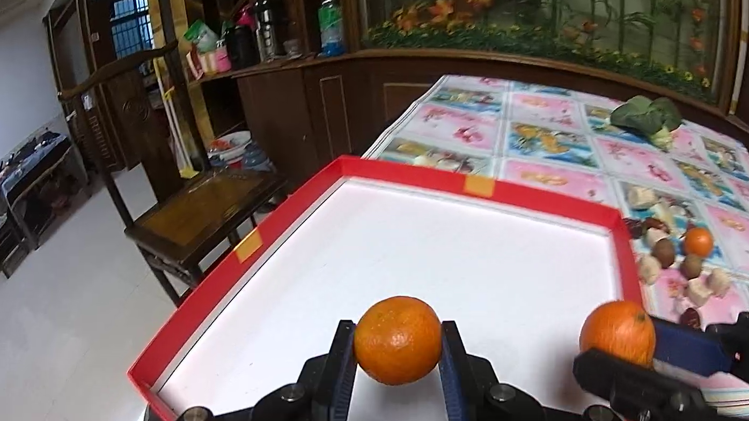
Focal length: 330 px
Width-wise, the orange mandarin comes in at 3.0cm.
Ranking the red-rimmed shallow box and the wooden chair by depth, the farther comes out as the wooden chair.
